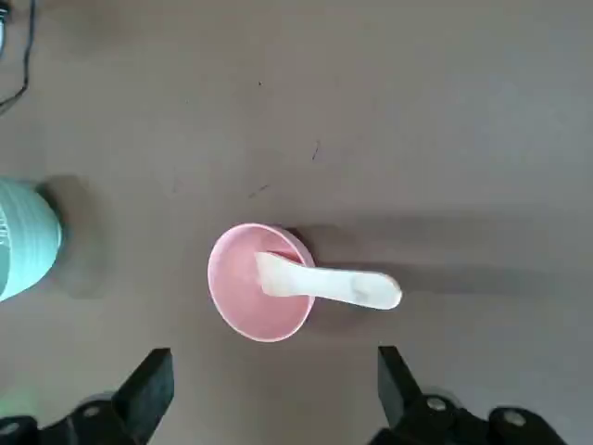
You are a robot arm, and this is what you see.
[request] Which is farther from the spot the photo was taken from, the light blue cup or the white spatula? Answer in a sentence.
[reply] The light blue cup, it's more distant.
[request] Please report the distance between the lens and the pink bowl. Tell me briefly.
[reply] Close to 39.3 centimetres.
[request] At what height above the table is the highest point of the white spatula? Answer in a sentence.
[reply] Its top is 11.0 centimetres up.
